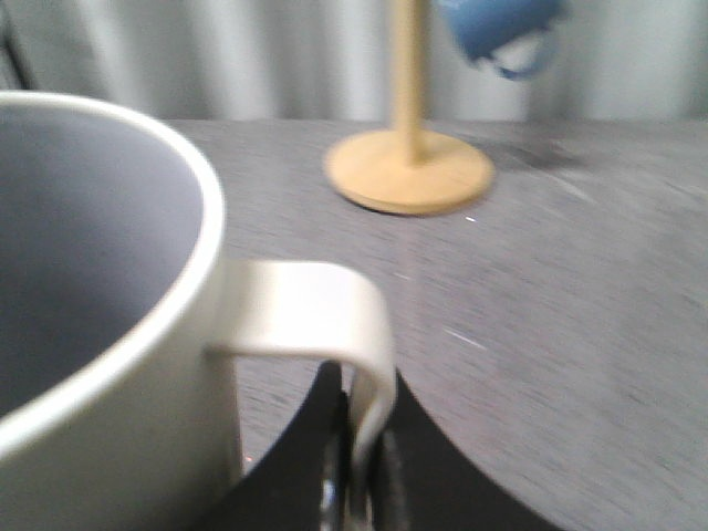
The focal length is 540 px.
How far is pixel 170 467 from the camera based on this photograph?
7.4 centimetres

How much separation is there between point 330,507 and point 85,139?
0.071 metres

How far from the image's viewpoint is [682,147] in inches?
17.95

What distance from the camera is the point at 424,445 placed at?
0.260 ft

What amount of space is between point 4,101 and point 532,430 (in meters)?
0.228

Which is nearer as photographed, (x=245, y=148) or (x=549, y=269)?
(x=549, y=269)

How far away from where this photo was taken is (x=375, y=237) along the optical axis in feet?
1.236

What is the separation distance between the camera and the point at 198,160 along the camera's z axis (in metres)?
0.081

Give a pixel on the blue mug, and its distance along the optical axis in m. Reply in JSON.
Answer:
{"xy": [503, 27], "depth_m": 0.351}

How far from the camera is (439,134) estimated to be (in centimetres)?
48.5

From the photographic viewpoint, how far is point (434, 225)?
1.252 feet

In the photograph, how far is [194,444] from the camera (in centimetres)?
7.8

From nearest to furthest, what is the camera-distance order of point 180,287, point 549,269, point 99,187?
point 180,287, point 99,187, point 549,269

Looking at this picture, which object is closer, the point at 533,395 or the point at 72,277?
the point at 72,277

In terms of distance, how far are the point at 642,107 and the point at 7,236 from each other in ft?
1.796

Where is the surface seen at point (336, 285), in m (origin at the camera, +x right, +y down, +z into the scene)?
(-0.003, 0.005, 0.085)

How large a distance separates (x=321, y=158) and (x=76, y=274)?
39.6 centimetres

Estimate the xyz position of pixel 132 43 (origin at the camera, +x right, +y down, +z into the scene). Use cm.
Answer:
(-22.0, -20.4, 53.1)
